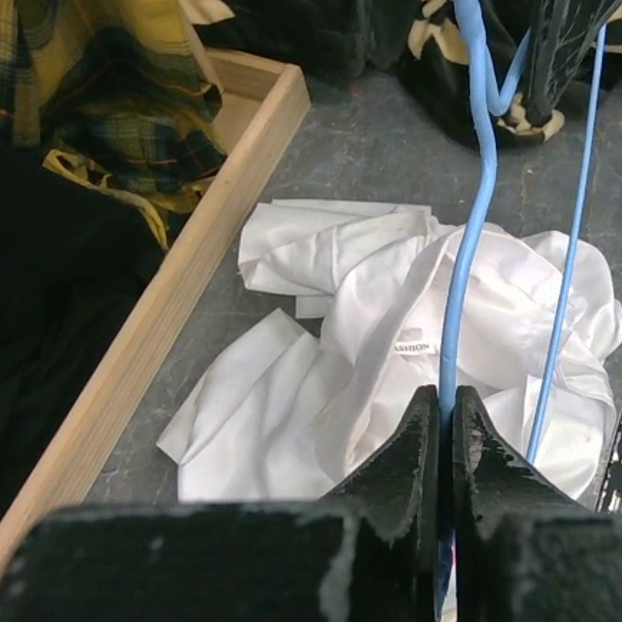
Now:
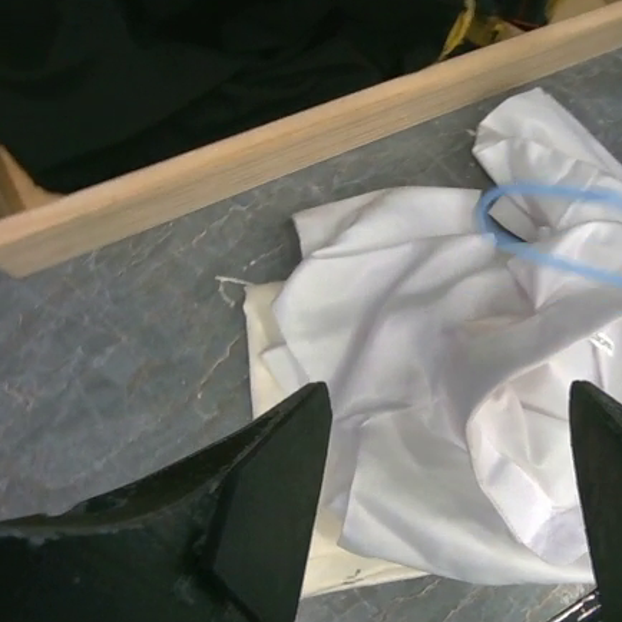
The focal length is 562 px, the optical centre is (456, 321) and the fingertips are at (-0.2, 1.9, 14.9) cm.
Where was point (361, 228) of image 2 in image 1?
[206, 412]
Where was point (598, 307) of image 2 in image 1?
[386, 331]
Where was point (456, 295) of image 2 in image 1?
[302, 402]
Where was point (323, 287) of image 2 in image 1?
[210, 477]
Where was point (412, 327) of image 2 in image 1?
[288, 450]
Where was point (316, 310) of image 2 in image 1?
[219, 496]
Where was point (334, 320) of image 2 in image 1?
[237, 492]
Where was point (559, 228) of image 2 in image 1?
[336, 293]
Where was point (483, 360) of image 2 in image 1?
[333, 438]
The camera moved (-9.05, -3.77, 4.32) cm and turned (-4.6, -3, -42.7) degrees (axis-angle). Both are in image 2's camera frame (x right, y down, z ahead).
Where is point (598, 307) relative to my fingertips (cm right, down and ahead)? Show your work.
Same point in image 1: (386, 331)
Lens distortion: small
Without the rotation = (386, 331) rotated by (4.6, 3, 42.7) degrees = (441, 250)
Shift in x = 441 − 598 = -157 px
Pixels from centre = 441 − 456 = -15 px
Depth = (focal length × move right − pixels from centre × move ahead) / shift = (562 × (-9.05) − (-15) × 4.32) / (-157) = (-5086.1 − (-64.8)) / (-157) = -5021.3 / (-157) = 32.0 cm
Right of the camera = (x − centre x) × depth / focal length = (598 − 456) × 32.0 / 562 = 8.1 cm
Down from the camera = (y − centre y) × depth / focal length = (307 − 321) × 32.0 / 562 = -0.8 cm
Offset = (right, down, depth) − fingertips = (8.1, -0.8, 32.0) − (-0.2, 1.9, 14.9) = (8.3, -2.7, 17.1) cm
Between the fingers? no
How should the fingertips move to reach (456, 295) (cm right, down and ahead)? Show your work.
Same point in image 1: (302, 402)
Lens distortion: small
Without the rotation = (302, 402) rotated by (4.6, 3, 42.7) degrees = (333, 246)
Shift in x = 333 − 456 = -123 px
Pixels from centre = 333 − 456 = -123 px
Depth = (focal length × move right − pixels from centre × move ahead) / shift = (562 × (-9.05) − (-123) × 4.32) / (-123) = (-5086.1 − (-531.36)) / (-123) = -4554.74 / (-123) = 37.0 cm
Right of the camera = (x − centre x) × depth / focal length = (456 − 456) × 37.0 / 562 = 0.0 cm
Down from the camera = (y − centre y) × depth / focal length = (295 − 321) × 37.0 / 562 = -1.7 cm
Offset = (right, down, depth) − fingertips = (0.0, -1.7, 37.0) − (-0.2, 1.9, 14.9) = (0.2, -3.6, 22.1) cm
Between the fingers? no
